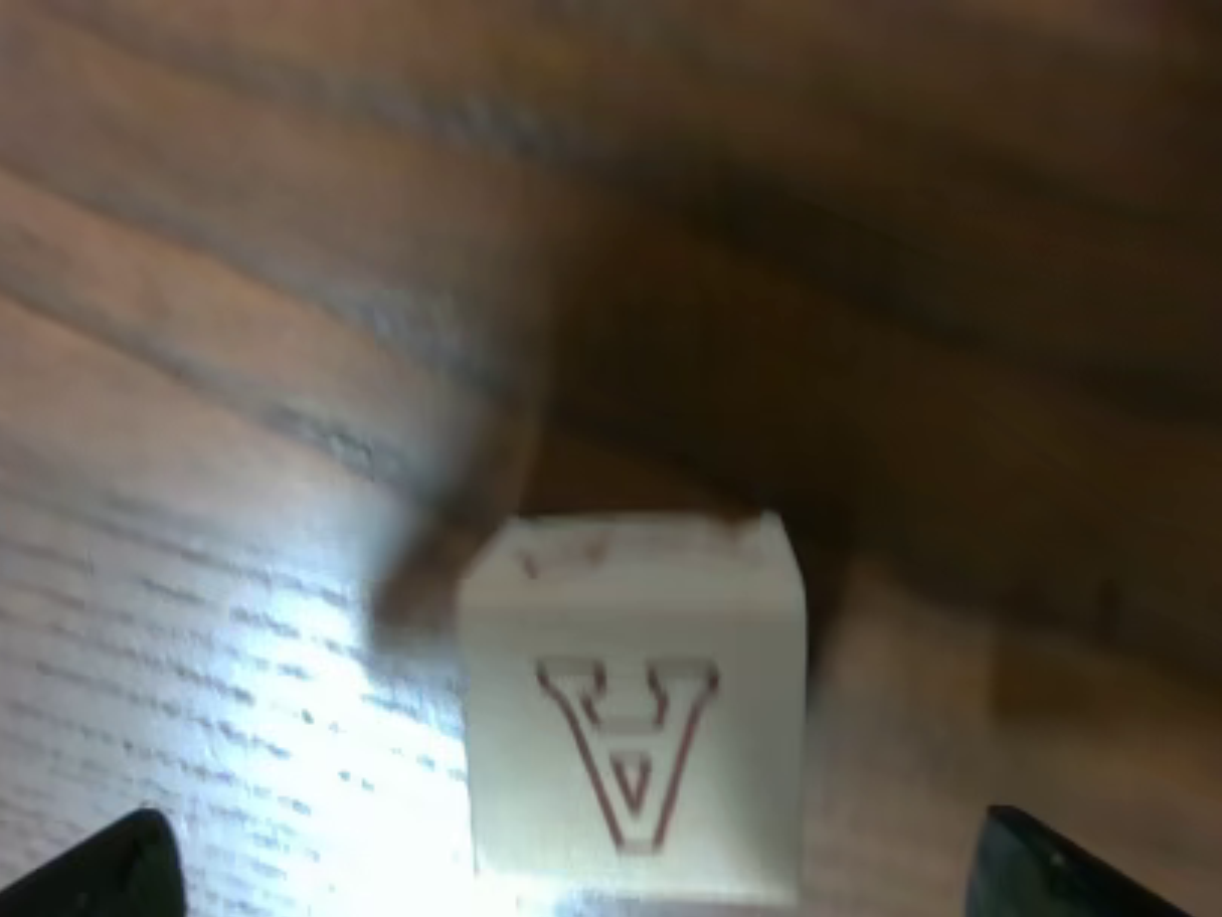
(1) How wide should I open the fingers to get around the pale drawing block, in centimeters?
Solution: 3.0cm or so.
